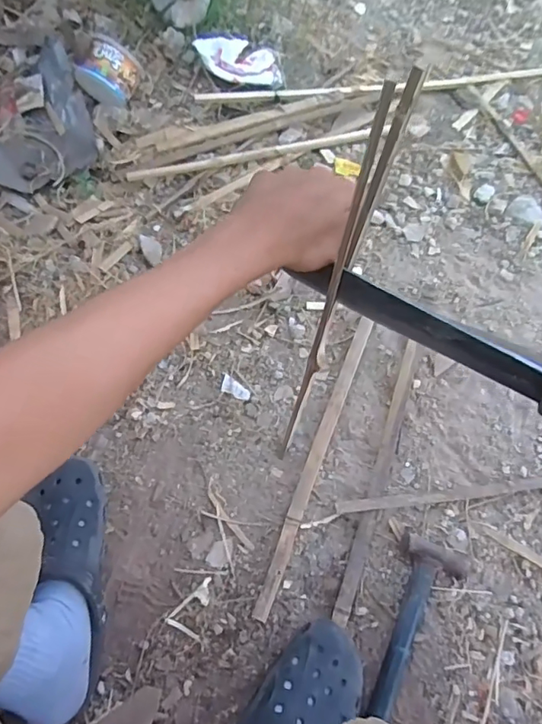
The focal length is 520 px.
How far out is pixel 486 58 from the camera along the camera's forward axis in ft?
3.291

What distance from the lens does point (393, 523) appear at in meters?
0.693

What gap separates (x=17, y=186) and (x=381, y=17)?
75.8 centimetres

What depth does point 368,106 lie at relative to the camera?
37.49 inches

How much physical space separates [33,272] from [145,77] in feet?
1.423

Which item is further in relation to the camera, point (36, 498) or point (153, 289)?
point (36, 498)

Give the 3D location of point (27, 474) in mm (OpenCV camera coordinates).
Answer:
(-137, 63, 293)

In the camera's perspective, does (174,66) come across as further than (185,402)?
Yes

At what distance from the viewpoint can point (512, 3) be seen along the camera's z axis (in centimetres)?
106.4

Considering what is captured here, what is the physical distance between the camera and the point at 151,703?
0.585m

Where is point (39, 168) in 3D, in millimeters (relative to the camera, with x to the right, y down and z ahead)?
(-384, -321, 865)

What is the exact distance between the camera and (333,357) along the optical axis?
782 mm

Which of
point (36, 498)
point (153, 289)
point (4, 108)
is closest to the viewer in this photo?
point (153, 289)

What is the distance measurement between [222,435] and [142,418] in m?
0.113

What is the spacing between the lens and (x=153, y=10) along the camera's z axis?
99.8 centimetres

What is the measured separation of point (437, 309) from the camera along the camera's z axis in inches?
32.96

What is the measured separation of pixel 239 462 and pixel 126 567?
0.192m

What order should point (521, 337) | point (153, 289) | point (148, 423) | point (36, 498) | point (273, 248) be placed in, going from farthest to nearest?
point (521, 337)
point (148, 423)
point (36, 498)
point (273, 248)
point (153, 289)

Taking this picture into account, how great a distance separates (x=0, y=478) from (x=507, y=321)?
29.77 inches

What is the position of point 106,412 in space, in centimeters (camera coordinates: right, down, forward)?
(-10.4, 3.2, 33.0)

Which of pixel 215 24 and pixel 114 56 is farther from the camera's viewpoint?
pixel 215 24

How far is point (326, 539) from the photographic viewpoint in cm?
68.5

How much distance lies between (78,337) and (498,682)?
2.105 feet
